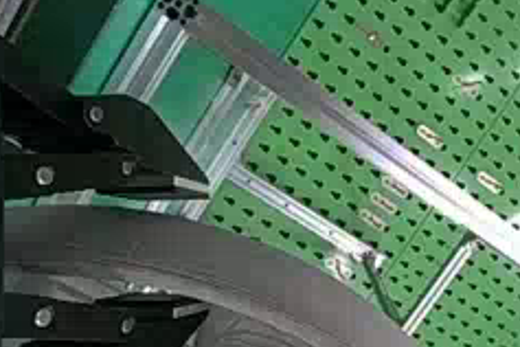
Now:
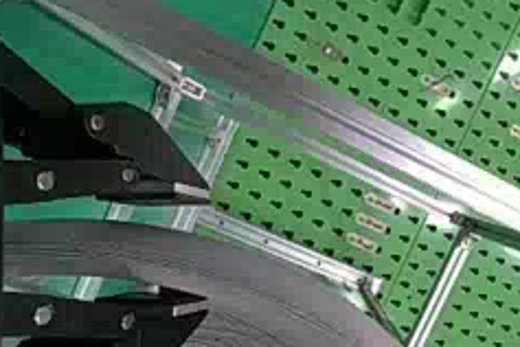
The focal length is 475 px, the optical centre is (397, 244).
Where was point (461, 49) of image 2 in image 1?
[495, 56]
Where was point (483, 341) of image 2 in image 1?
[466, 326]
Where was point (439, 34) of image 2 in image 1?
[478, 38]
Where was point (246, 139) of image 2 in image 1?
[283, 108]
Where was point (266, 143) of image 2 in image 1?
[300, 115]
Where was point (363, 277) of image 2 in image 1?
[368, 252]
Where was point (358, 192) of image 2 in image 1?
[377, 173]
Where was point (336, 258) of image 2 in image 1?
[347, 230]
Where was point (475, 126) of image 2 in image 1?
[494, 130]
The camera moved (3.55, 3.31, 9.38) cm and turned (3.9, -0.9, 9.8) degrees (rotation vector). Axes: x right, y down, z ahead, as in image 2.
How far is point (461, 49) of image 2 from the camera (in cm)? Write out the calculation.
Match in image 1: (495, 56)
Lens distortion: small
Without the rotation = (495, 56) rotated by (-3.9, 0.9, -9.8) degrees = (470, 78)
Shift in y = 78 - 49 = 29 px
Pixels from centre = 78 - 244 = -166 px
Depth = (focal length * move down - pixels from centre * move ahead) / shift = (475 * 3.31 - (-166) * 9.38) / 29 = (1572.25 - (-1557.08)) / 29 = 3129.33 / 29 = 107.9 cm
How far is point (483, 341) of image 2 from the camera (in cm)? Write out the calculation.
Match in image 1: (466, 326)
Lens distortion: small
Without the rotation = (466, 326) rotated by (-3.9, 0.9, -9.8) degrees = (491, 346)
Shift in x = 491 - 483 = 8 px, too small to triangulate
Estimated depth: about 122.3 cm
